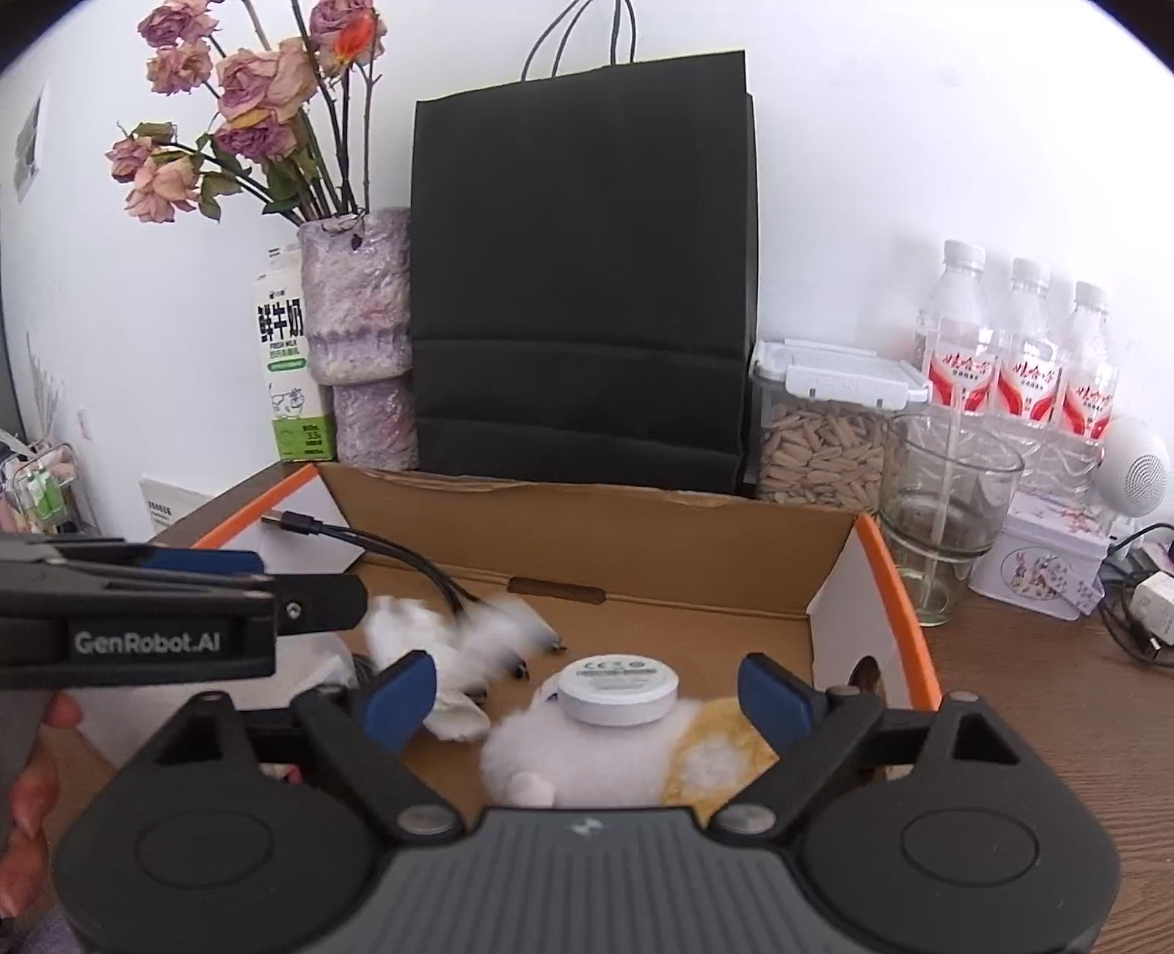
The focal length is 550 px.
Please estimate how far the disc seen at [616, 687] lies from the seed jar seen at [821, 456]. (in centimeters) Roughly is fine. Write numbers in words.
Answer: Twenty-three centimetres
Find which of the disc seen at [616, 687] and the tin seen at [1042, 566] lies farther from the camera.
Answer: The tin
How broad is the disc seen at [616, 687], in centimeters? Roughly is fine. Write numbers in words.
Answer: Four centimetres
